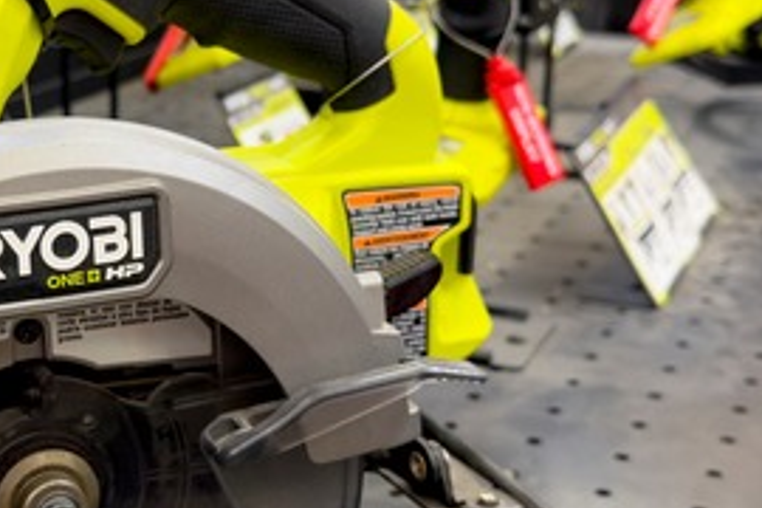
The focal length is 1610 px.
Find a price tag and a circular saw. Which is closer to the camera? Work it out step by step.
Price tag: pixel (647, 196), depth ≈ 76.5 cm
Circular saw: pixel (52, 306), depth ≈ 37.6 cm
Depths: 37.6 < 76.5
Closer to the camera: circular saw
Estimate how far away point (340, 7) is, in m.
0.543
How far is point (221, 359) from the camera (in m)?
0.409
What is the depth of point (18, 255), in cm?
37.2
